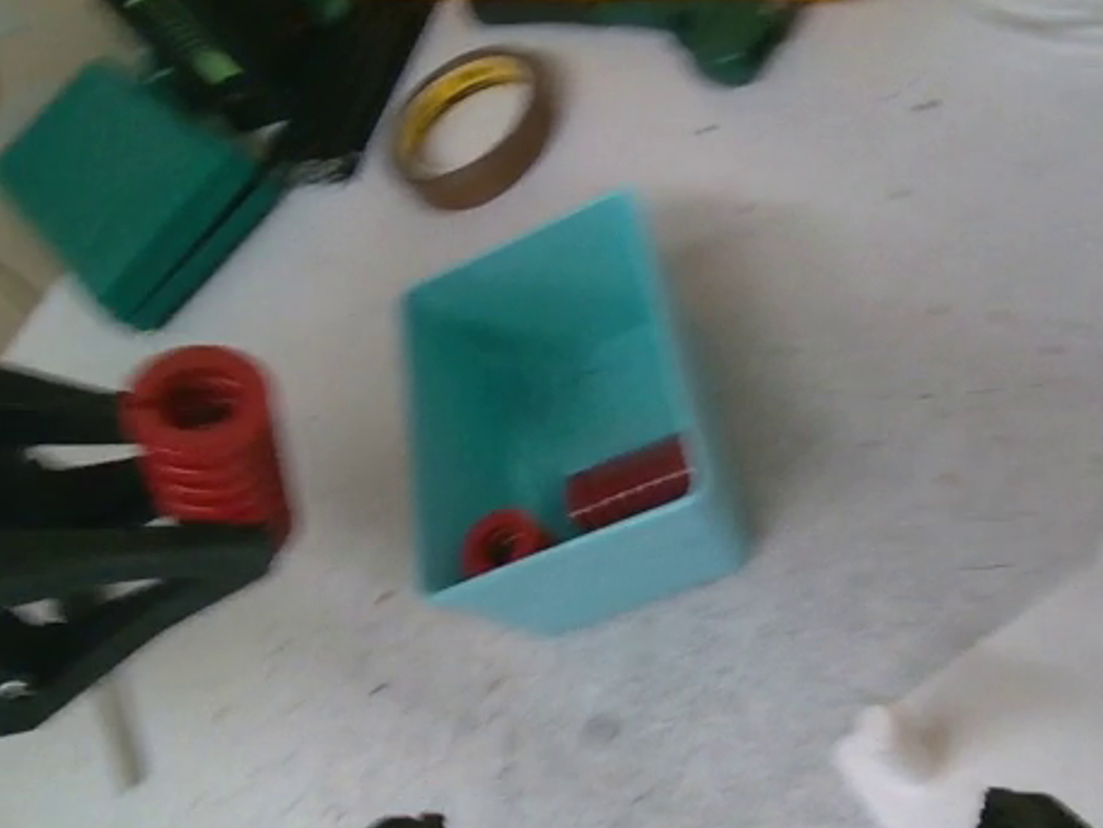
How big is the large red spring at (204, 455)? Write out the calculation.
Physical size ≈ 4.2 cm
Edges: (184, 348), (217, 523)
Size in pixels = √((217 − 184)² + (523 − 348)²) = 178 px
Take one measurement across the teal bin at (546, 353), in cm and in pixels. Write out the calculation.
Physical size ≈ 15.3 cm
Edges: (480, 256), (609, 617)
Size in pixels = √((609 − 480)² + (617 − 256)²) = 383 px
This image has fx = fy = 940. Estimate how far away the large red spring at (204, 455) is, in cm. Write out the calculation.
Distance = focal length × physical size ÷ size in pixels = 940 × 4.2 ÷ 178 = 22.2 cm
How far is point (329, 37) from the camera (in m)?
0.58
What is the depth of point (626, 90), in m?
0.49
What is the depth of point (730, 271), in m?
0.41
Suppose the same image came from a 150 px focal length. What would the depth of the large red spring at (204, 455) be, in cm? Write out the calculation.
Distance = focal length × physical size ÷ size in pixels = 150 × 4.2 ÷ 178 = 3.5 cm
